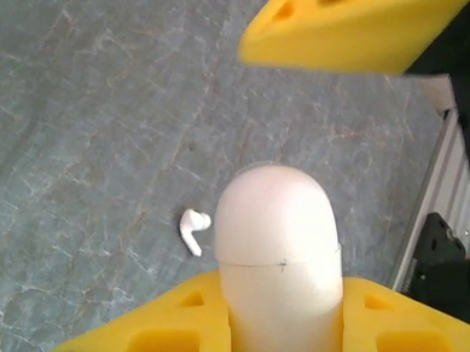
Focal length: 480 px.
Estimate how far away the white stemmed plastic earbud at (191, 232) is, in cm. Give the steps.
Actual size ≈ 2.5 cm
Edges: (187, 247), (198, 212)
Apparent size = √((198 − 187)² + (247 − 212)²) = 37 px
Distance from the camera = focal length × actual size / apparent size = 480 × 2.5 / 37 = 32.4 cm
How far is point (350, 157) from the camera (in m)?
0.50
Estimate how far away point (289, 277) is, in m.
0.07
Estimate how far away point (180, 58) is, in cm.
39.4
